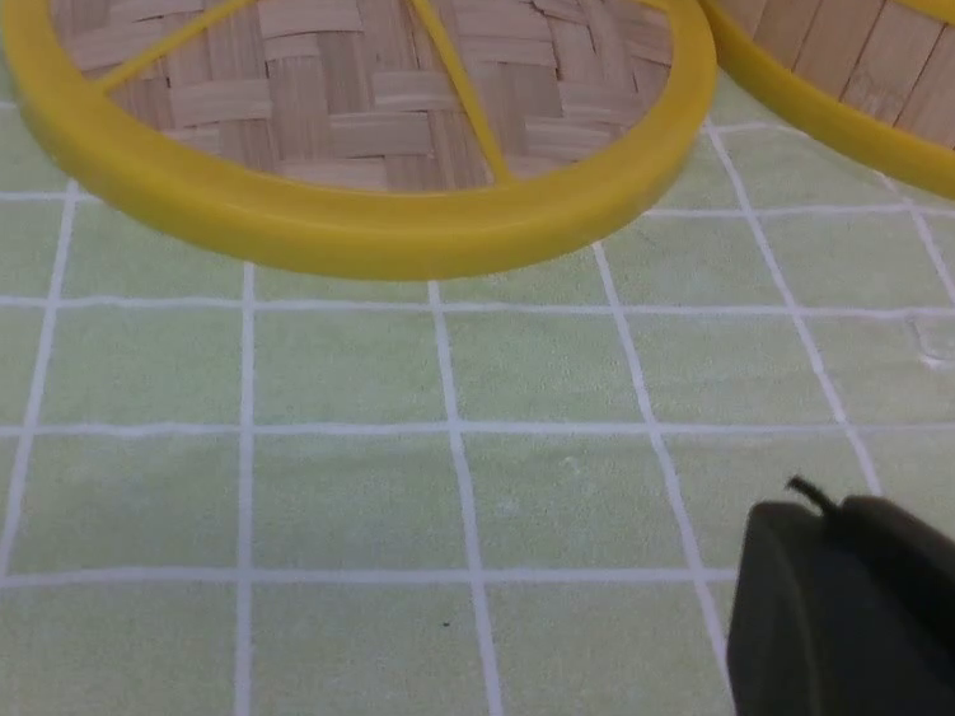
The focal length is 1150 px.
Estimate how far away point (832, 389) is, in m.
0.288
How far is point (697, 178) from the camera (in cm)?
34.3
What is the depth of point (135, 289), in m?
0.287
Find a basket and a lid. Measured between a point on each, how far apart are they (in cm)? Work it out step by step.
Basket: pixel (940, 79), depth ≈ 33.1 cm
Lid: pixel (360, 52), depth ≈ 32.2 cm
Offset across the image ≈ 16.6 cm
Depth offset = 33.1 - 32.2 = 0.9 cm
Total distance = √(offset across the image² + depth offset²) = √(16.6² + 0.9²) = 16.6 cm
